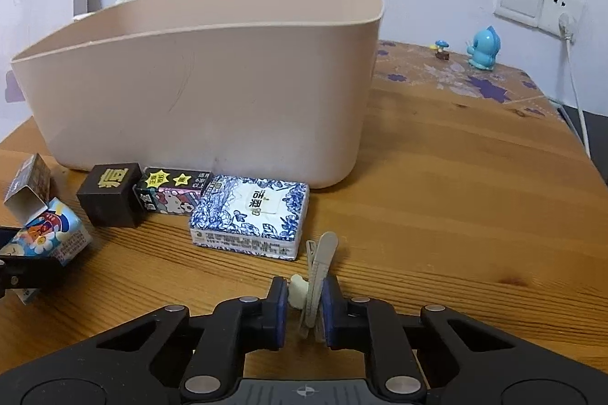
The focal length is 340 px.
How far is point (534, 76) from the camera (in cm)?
48.9
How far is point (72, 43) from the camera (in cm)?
25.9
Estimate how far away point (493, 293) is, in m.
0.177
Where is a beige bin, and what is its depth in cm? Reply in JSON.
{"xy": [237, 80], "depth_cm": 17.0}
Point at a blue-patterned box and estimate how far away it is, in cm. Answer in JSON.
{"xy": [247, 215], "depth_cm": 19.2}
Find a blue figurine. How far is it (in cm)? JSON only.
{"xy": [485, 47], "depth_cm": 42.8}
